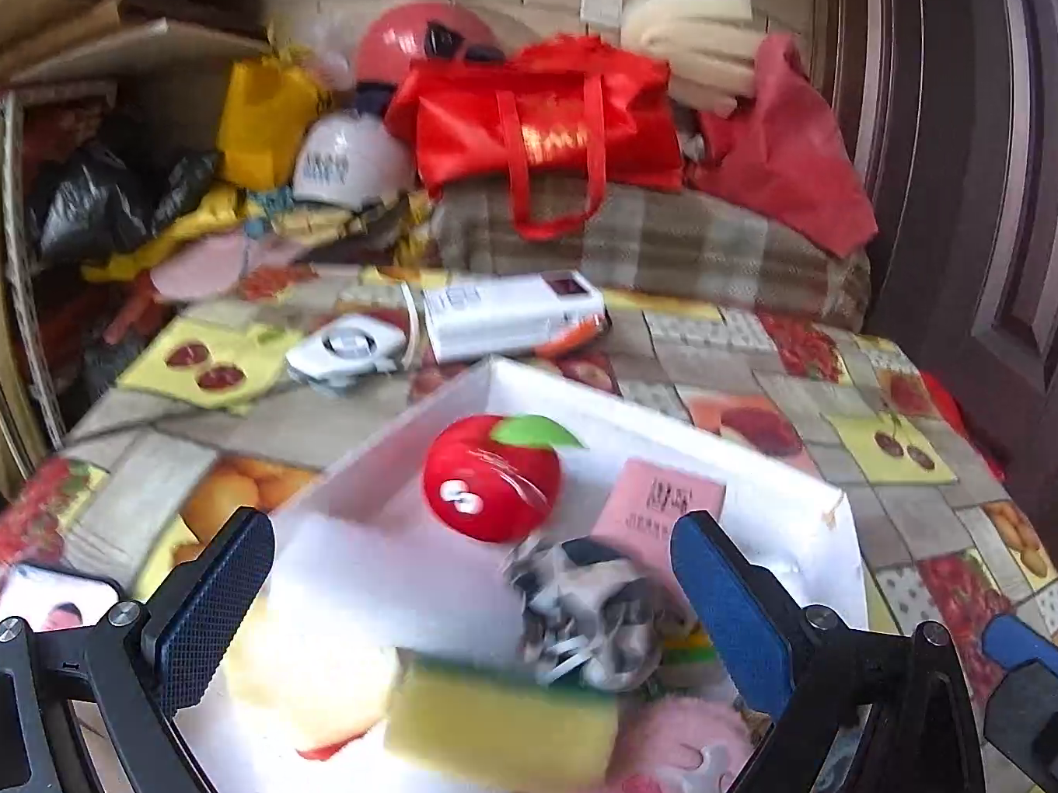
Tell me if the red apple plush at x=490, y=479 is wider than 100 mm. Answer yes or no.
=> No
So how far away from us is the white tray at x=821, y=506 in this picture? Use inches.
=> 8.7 in
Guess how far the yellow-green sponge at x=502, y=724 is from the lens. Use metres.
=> 0.099 m
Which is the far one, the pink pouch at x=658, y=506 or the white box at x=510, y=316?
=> The white box
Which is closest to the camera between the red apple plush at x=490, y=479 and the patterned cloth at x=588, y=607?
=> The patterned cloth
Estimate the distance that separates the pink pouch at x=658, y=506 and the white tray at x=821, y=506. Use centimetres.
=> 13.7 cm
